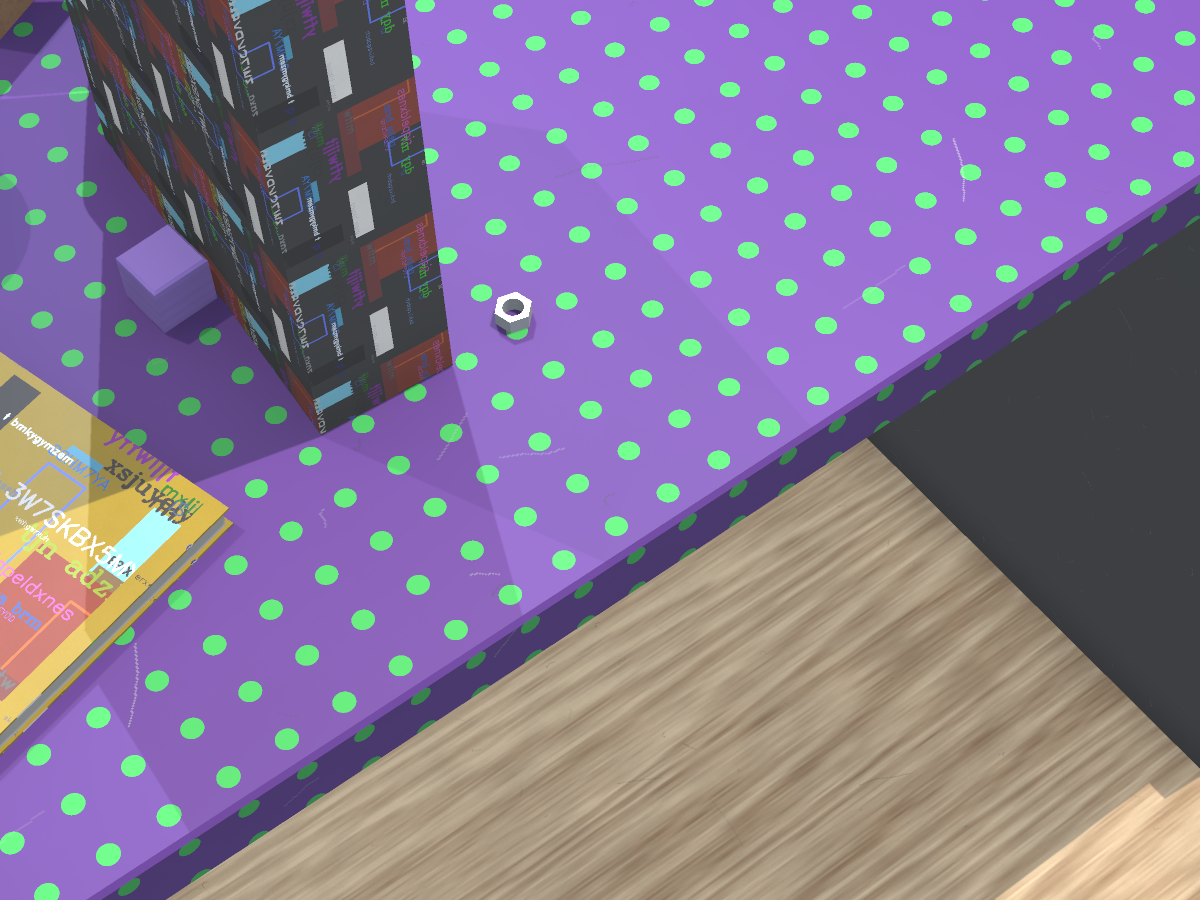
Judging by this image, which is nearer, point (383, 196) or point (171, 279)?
point (383, 196)

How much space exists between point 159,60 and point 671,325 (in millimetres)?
216

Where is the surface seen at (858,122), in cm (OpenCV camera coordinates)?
(10.3, -13.1, 98.4)

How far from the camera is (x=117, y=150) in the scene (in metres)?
0.980

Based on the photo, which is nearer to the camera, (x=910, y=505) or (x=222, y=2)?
(x=222, y=2)

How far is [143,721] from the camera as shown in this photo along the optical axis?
33.03 inches

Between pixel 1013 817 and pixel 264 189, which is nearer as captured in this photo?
pixel 264 189

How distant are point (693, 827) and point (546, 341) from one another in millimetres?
681

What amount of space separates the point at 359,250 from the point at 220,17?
12.3 cm

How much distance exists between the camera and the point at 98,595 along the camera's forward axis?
855 mm

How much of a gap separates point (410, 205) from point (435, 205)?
0.421 feet

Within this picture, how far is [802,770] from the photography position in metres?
1.564

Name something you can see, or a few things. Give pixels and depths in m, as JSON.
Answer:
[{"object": "block", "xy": [166, 278], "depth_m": 0.917}]

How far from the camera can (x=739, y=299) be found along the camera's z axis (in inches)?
36.81

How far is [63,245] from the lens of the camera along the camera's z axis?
3.150 ft

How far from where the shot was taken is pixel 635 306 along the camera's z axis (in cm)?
93.5

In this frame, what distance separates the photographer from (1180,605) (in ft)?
4.814

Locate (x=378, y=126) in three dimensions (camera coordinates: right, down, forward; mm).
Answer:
(-72, -105, 800)
